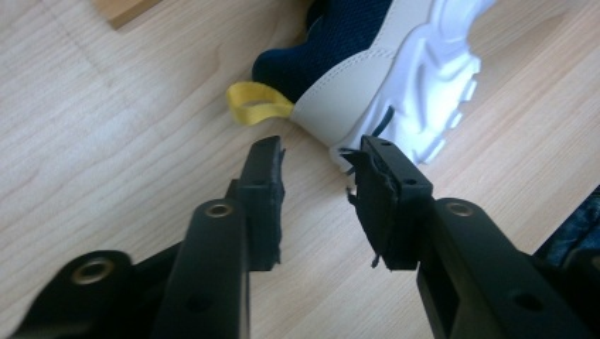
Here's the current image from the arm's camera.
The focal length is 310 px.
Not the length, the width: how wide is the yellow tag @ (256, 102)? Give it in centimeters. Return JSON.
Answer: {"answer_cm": 2.1}
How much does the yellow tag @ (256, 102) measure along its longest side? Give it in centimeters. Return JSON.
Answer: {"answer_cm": 3.0}
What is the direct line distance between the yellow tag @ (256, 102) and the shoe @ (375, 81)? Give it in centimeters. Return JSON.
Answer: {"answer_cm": 6.4}
